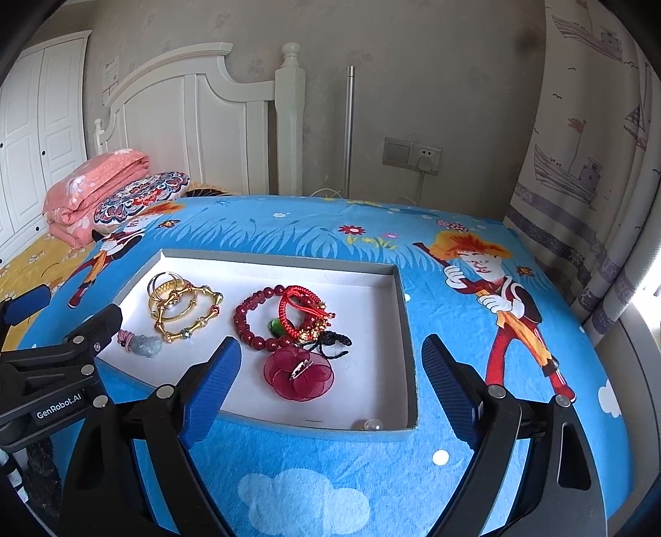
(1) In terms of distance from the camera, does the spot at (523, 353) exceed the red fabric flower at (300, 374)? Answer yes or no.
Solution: Yes
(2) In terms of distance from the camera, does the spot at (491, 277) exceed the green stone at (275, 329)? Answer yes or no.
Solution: Yes
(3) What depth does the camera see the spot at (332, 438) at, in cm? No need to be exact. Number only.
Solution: 14
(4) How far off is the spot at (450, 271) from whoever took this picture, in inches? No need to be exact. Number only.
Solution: 12
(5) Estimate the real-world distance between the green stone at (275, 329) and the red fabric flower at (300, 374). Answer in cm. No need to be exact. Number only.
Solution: 6
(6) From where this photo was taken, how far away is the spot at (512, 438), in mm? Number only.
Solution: 46
